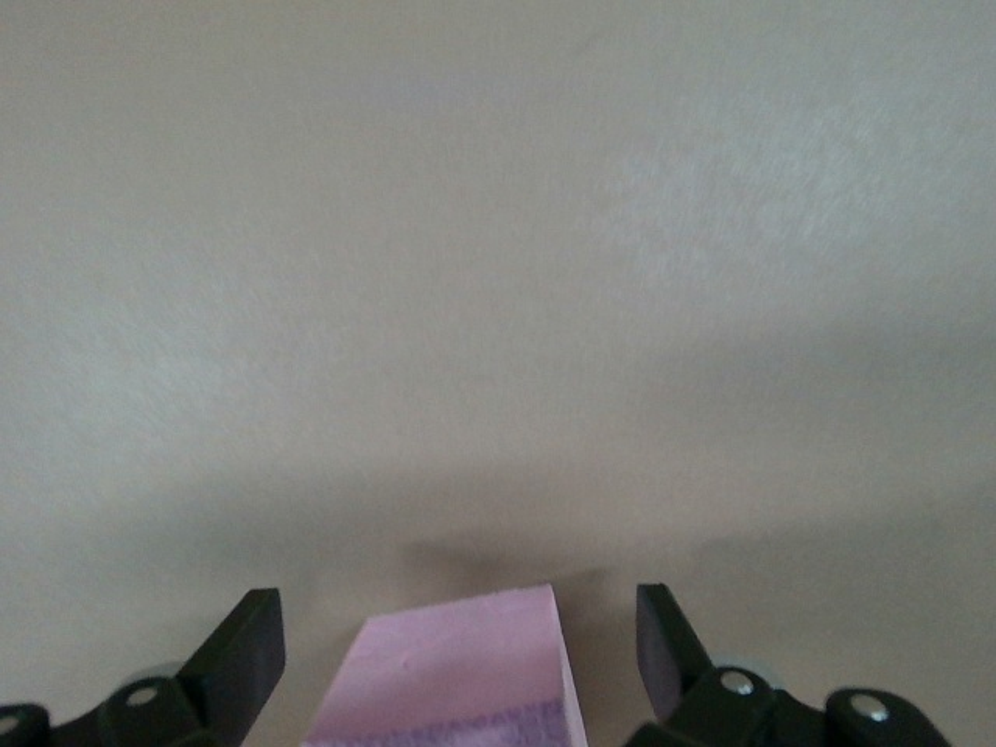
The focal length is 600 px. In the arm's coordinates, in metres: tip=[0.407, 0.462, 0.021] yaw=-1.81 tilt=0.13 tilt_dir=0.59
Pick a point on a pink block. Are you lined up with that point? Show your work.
Pink block: pixel (472, 673)
Going straight down, the gripper lands at: (474, 564)
Error right in the image ≈ 0.006 m
Error up in the image ≈ -0.010 m
Image right, in the arm's axes = (cos(yaw), sin(yaw)) = (cos(-1.81), sin(-1.81)) = (-0.237, -0.972)
Image up, in the arm's axes = (-sin(yaw), cos(yaw)) = (0.972, -0.237)
Move = error right · image right + error up · image up = 0.006 · (-0.237, -0.972) + (-0.010) · (0.972, -0.237) = (-0.011, -0.003) m
Target = tip + move = (0.407, 0.462) + (-0.011, -0.003) = (0.396, 0.459) m
Length of the move = √((-0.011)² + (-0.003)²) = 0.011 m
Lined up (within 0.02 m)? 0.011 < 0.02, so yes
